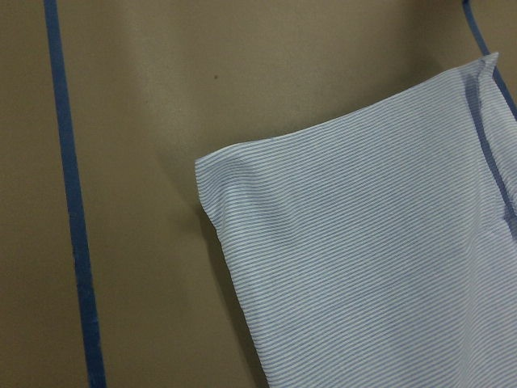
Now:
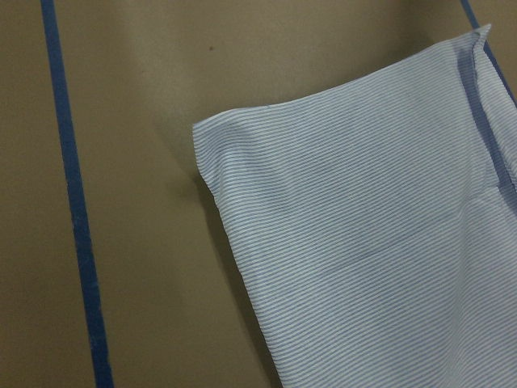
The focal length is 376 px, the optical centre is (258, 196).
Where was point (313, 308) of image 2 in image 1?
[316, 347]
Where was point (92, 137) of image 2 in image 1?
[95, 169]
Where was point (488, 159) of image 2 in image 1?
[497, 190]
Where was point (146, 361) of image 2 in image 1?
out of view
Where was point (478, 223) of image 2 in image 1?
[487, 257]
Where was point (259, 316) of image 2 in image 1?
[261, 355]
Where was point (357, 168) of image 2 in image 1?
[363, 200]
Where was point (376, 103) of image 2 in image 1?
[382, 132]
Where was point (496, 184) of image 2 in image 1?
[506, 216]
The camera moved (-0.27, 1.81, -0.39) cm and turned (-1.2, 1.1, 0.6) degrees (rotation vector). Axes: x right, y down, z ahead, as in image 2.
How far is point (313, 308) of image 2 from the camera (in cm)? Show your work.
Same point in image 1: (316, 347)
Lens distortion: small
With the camera's turn undone = (316, 347) rotated by (1.2, -1.1, -0.6) degrees = (310, 337)
Parallax in y = 337 - 308 = 29 px
Pixels from centre = 337 - 196 = 141 px
Depth = (focal length * move down - pixels from centre * move ahead) / parallax = (376 * 1.81 - 141 * (-0.39)) / 29 = (680.56 - (-54.99)) / 29 = 735.55 / 29 = 25.4 cm
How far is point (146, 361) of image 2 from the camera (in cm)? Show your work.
Same point in image 1: out of view, so can't triangulate
Depth by eye ~ 23.6 cm
